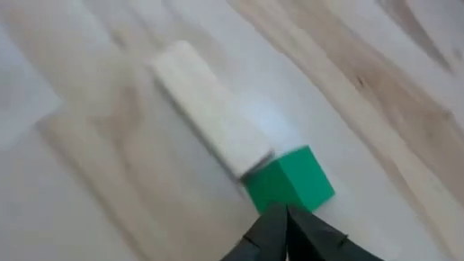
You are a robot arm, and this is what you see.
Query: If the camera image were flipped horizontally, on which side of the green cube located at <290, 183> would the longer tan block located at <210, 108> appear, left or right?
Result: right
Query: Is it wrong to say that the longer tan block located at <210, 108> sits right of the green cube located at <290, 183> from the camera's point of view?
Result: yes
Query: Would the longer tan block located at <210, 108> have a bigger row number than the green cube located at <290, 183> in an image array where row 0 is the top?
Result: no
